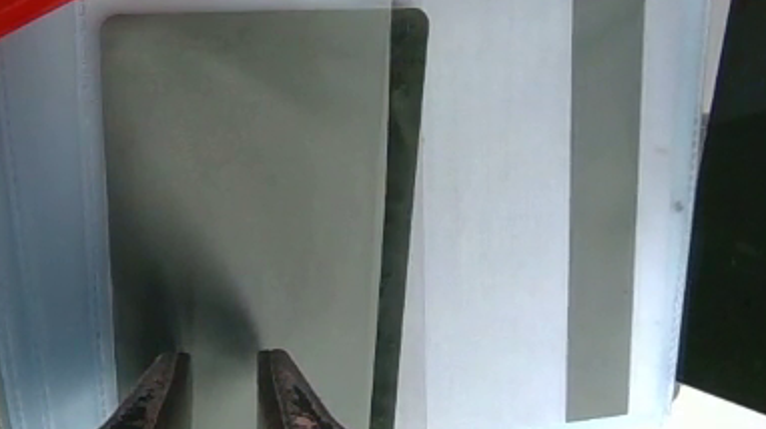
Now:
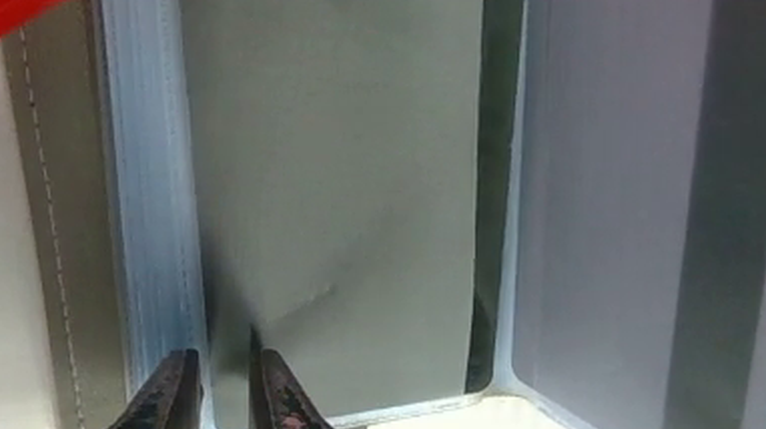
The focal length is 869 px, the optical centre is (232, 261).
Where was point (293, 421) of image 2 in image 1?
on the gripper
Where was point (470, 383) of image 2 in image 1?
out of view
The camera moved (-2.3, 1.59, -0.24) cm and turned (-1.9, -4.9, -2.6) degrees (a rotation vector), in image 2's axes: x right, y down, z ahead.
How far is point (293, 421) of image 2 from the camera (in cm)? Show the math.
Match in image 1: it moves with the camera, so can't triangulate
Depth by eye ≈ 10.7 cm
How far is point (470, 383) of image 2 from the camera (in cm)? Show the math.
Match in image 1: out of view, so can't triangulate
Depth by eye ≈ 16.8 cm
